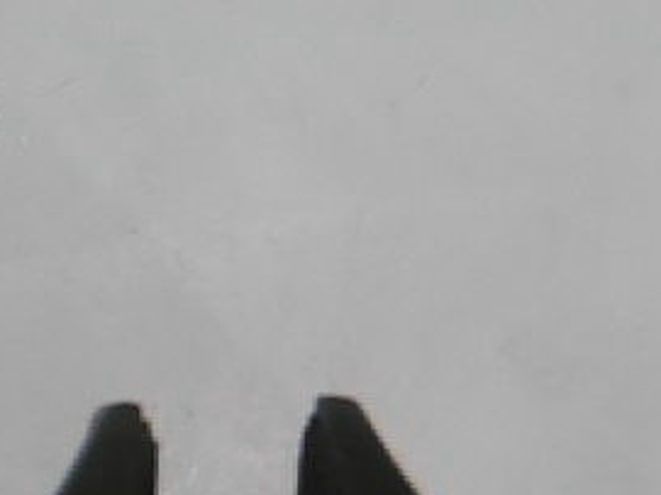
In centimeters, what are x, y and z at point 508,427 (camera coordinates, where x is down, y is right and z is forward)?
(4.6, 4.6, 31.8)

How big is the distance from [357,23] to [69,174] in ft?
0.413

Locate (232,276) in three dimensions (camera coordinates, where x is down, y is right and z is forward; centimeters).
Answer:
(1.0, -3.2, 38.8)

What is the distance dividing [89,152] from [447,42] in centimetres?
14.9

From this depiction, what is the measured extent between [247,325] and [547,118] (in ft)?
0.365

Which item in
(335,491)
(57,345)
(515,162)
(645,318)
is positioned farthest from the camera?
(57,345)

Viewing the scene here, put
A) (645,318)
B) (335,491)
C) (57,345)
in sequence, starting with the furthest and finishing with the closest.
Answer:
1. (57,345)
2. (645,318)
3. (335,491)

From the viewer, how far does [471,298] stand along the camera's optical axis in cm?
34.2

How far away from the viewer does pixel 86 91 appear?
1.569ft

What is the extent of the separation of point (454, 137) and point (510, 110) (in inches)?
0.74

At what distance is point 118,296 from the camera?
16.01 inches

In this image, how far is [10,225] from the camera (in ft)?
1.487

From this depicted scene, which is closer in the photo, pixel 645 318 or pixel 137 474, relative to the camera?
pixel 137 474

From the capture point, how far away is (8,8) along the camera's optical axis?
54.0 centimetres

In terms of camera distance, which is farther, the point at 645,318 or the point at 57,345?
the point at 57,345

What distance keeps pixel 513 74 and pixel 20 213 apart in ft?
0.648

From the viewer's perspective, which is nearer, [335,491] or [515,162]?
[335,491]

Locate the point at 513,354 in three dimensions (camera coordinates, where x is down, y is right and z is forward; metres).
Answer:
(0.028, 0.048, 0.327)

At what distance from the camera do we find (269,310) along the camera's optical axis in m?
0.374

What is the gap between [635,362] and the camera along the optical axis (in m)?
0.311

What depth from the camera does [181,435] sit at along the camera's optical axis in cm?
36.6

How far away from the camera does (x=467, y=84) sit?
38.1cm

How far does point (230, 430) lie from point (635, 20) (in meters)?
0.172
